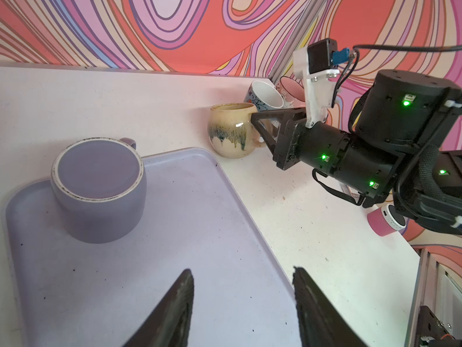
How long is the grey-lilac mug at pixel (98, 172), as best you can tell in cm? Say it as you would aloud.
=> Eleven centimetres.
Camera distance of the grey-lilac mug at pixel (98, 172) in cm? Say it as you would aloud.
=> Nineteen centimetres.
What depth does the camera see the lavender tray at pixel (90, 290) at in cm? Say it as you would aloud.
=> Twenty-one centimetres.
